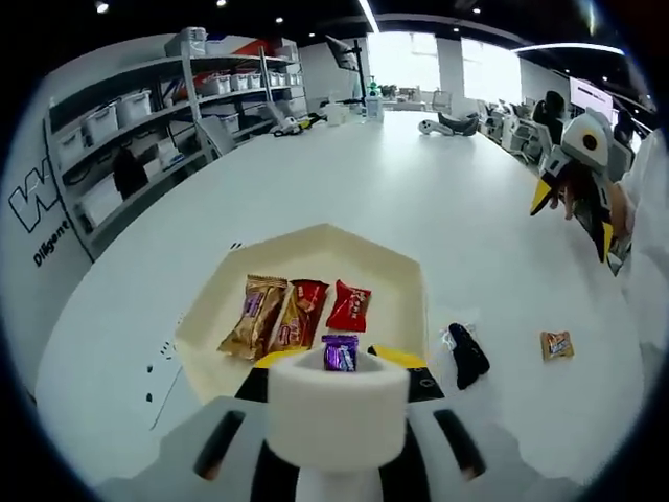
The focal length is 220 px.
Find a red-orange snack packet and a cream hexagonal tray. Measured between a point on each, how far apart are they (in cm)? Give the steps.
Red-orange snack packet: pixel (347, 318), depth ≈ 16.6 cm
Cream hexagonal tray: pixel (326, 253), depth ≈ 23.0 cm
Gap across the image ≈ 5.3 cm
Depth gap = 23.0 - 16.6 = 6.4 cm
Total distance = √(gap across the image² + depth gap²) = √(5.3² + 6.4²) = 8.3 cm
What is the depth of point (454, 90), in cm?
357.7
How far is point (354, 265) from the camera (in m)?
0.214
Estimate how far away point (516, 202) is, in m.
0.291
